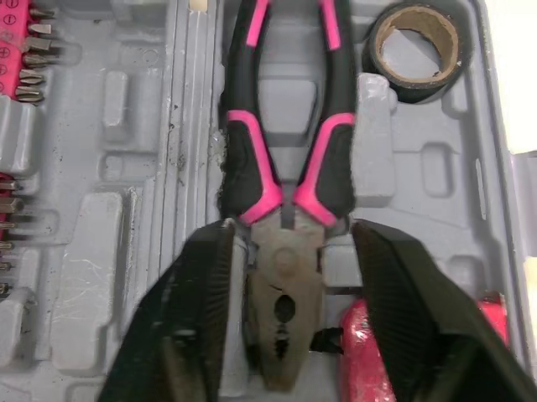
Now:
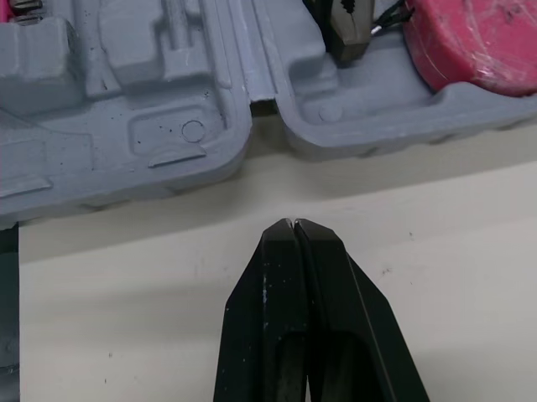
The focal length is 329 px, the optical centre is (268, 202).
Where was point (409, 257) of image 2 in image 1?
out of view
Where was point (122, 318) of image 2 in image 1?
out of view
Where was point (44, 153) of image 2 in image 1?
out of view
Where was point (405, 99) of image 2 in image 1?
out of view
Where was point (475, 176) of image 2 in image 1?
out of view
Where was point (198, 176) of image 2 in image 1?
out of view
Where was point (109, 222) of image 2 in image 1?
out of view
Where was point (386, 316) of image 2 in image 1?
on the gripper
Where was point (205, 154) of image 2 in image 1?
out of view
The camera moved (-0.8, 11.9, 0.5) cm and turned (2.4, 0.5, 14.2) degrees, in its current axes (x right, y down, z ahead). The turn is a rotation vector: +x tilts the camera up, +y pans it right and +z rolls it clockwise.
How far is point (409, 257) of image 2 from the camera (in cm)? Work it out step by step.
In image 1: out of view, so can't triangulate
Estimated depth ~ 10.6 cm
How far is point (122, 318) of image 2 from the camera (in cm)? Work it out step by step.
In image 1: out of view, so can't triangulate
Estimated depth ~ 9.9 cm
